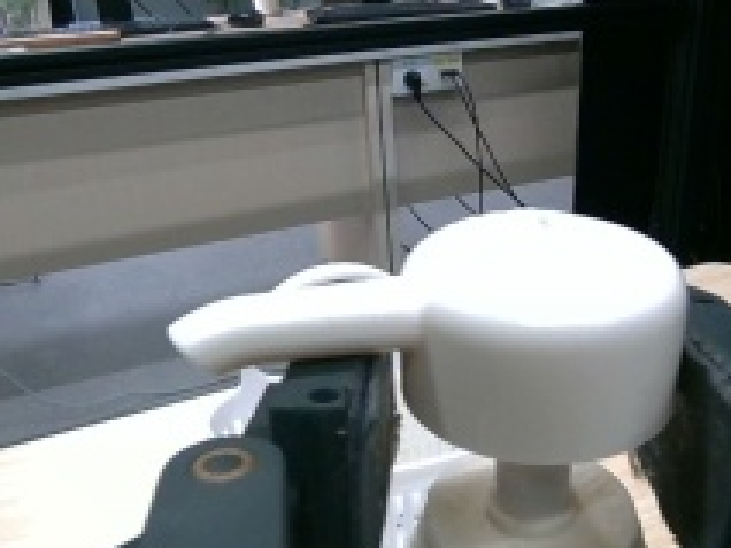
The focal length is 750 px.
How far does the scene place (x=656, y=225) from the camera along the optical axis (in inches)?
57.76

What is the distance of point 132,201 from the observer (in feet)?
5.200

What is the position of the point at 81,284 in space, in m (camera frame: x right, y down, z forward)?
(-0.833, 0.032, 2.335)

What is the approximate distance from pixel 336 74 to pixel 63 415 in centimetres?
93.8

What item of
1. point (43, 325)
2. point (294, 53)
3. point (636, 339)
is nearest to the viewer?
point (636, 339)

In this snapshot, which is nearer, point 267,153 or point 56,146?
point 56,146

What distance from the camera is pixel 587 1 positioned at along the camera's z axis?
4.226 feet

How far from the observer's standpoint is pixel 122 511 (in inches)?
16.60

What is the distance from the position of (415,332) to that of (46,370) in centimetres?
195.2

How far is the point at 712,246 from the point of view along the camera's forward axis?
1445 mm

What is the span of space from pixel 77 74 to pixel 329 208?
2.558ft

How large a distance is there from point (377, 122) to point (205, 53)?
65.5cm

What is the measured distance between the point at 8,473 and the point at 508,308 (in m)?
0.459

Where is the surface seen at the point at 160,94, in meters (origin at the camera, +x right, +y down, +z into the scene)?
(-0.394, -0.350, 1.525)

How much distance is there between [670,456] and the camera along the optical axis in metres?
0.091

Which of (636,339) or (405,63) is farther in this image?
(405,63)

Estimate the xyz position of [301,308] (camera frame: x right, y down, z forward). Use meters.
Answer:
(-0.007, 0.004, 0.088)

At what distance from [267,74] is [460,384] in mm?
1560

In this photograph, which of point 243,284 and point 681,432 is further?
point 243,284

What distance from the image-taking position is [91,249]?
159.4 cm

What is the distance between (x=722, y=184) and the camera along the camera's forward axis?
4.560 feet

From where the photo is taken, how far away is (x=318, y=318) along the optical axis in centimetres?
8.7

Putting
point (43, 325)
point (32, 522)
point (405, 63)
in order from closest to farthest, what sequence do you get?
point (32, 522)
point (405, 63)
point (43, 325)
